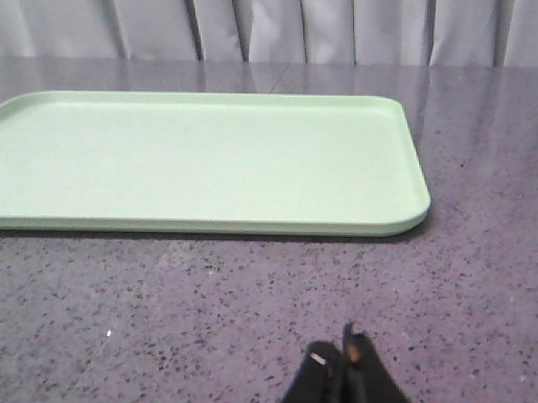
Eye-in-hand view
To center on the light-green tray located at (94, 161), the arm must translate left.
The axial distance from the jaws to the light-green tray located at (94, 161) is 0.29 m.
